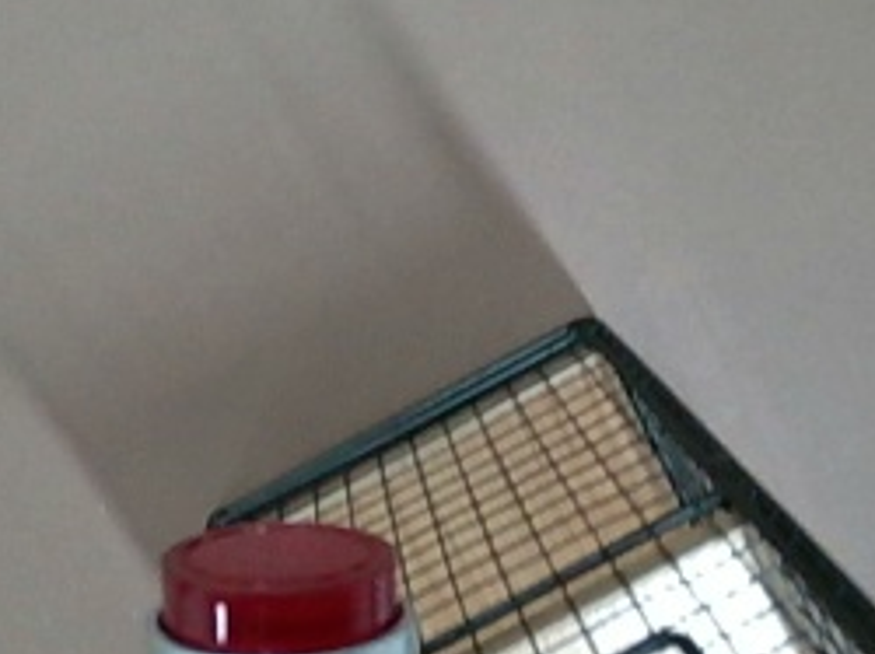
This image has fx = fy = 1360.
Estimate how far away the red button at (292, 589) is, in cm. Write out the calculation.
Actual size ≈ 2.2 cm
Edges: (166, 589), (397, 589)
Apparent size = 397 - 166 = 231 px
Depth = focal length × actual size / apparent size = 1360 × 2.2 / 231 = 13.0 cm
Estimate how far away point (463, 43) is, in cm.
43.9
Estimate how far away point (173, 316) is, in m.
0.460
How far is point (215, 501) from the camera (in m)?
0.483
